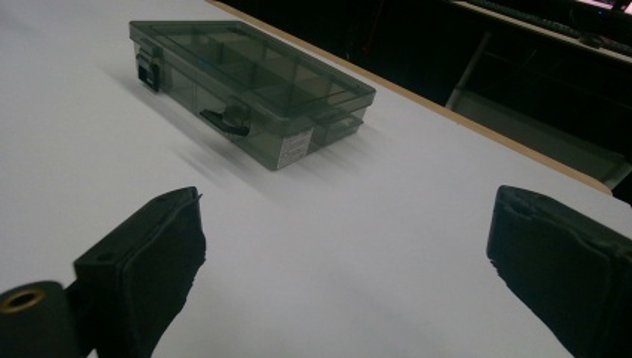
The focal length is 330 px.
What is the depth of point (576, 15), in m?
1.193
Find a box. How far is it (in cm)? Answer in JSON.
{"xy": [191, 60], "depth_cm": 25.9}
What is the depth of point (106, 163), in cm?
20.9
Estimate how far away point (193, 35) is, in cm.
32.4
